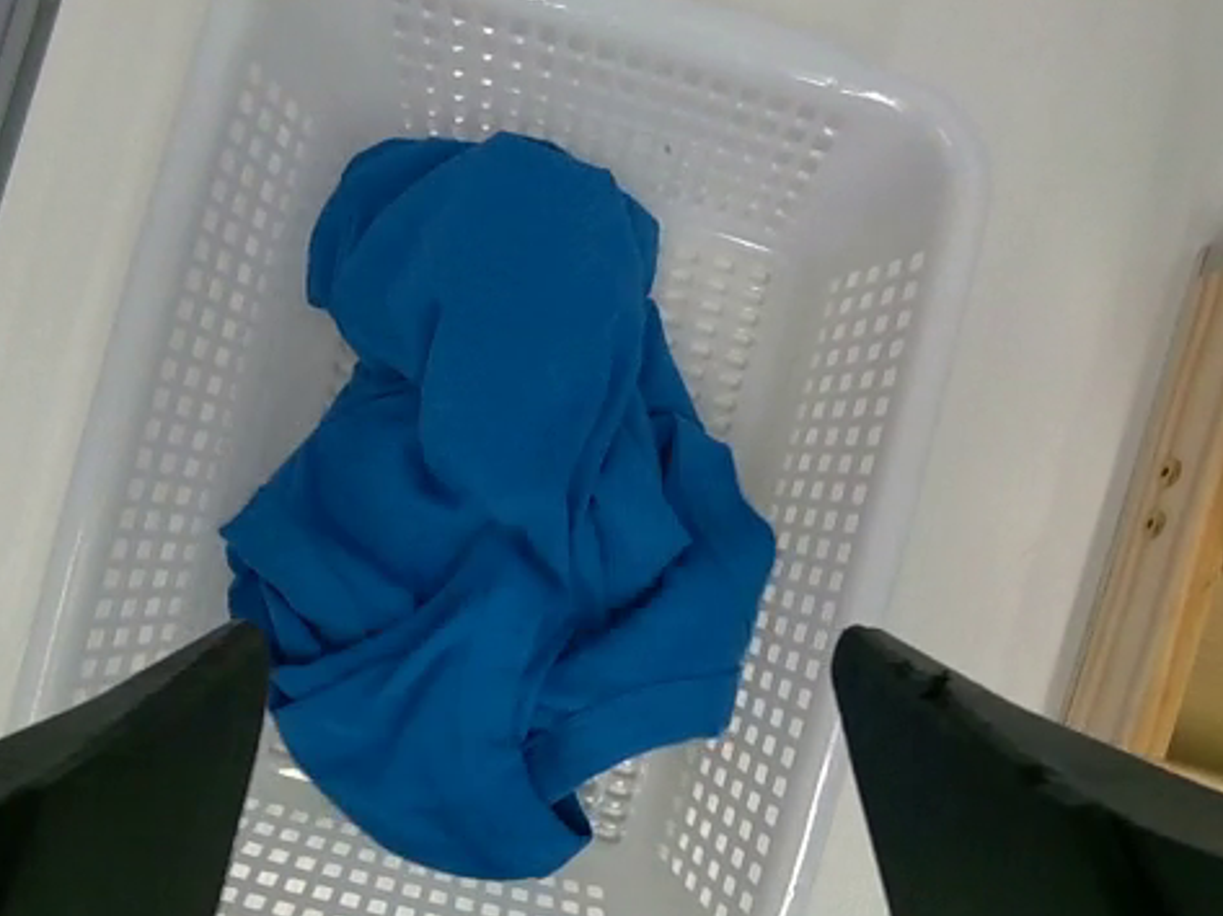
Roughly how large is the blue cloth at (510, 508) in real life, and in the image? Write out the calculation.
Real size ≈ 27.2 cm
Edges: (405, 856), (611, 177)
Size in the image = √((611 − 405)² + (856 − 177)²) = 710 px
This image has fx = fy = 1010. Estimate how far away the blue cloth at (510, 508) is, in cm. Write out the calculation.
Distance = focal length × real size / size in the image = 1010 × 27.2 / 710 = 38.7 cm
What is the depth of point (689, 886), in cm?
38.8
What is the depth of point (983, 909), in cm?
10.0
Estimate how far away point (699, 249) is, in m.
0.43
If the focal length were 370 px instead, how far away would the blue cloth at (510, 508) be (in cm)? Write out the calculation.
Distance = focal length × real size / size in the image = 370 × 27.2 / 710 = 14.2 cm
